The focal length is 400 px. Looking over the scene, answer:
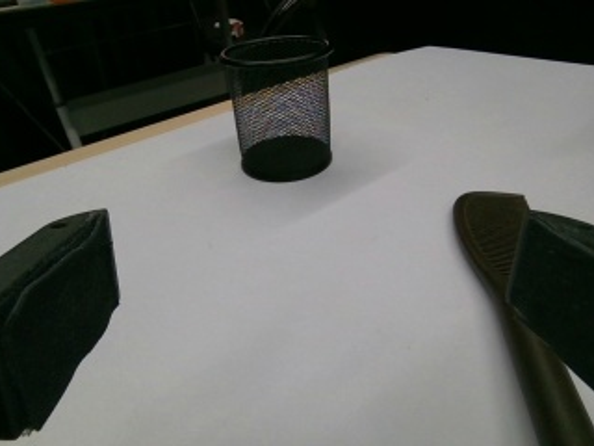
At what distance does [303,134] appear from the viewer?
0.32 metres

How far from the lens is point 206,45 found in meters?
2.03

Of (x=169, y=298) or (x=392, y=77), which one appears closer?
(x=169, y=298)

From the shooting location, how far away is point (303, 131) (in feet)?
1.05

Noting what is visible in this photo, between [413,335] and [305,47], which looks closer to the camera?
[413,335]

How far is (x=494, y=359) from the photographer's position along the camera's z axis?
189 millimetres

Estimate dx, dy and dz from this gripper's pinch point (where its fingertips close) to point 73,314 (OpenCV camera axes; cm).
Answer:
(-4.8, 1.0, -4.0)

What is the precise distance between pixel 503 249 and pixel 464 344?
73 millimetres

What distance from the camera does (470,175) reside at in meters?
0.33

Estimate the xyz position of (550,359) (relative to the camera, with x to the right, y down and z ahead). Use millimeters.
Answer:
(105, 57, 169)

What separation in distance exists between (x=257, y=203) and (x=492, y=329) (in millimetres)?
185

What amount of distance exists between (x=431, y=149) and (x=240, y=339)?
256 mm

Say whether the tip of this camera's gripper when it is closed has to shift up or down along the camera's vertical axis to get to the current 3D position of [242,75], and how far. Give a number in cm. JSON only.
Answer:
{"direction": "up", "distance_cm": 11.7}

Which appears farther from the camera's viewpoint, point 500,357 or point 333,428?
point 500,357

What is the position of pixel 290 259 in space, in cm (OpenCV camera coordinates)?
(-0.4, 2.3, 25.7)

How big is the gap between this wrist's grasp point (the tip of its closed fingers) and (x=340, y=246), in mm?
152

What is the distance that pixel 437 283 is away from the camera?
23.1cm

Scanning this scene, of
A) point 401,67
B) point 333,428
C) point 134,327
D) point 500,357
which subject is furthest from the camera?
point 401,67

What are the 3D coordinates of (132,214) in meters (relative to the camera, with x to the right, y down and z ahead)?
(-0.130, -0.007, 0.315)

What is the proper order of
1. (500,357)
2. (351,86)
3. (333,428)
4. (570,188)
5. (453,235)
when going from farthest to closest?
(351,86) → (570,188) → (453,235) → (500,357) → (333,428)

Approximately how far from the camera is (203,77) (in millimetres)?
1779

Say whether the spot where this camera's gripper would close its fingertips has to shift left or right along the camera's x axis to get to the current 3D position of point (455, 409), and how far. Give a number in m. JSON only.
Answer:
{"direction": "right", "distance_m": 0.060}

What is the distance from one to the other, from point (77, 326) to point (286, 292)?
0.16m

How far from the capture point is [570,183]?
12.08 inches

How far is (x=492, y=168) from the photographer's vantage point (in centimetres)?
33.4

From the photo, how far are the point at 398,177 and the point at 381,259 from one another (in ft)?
0.35
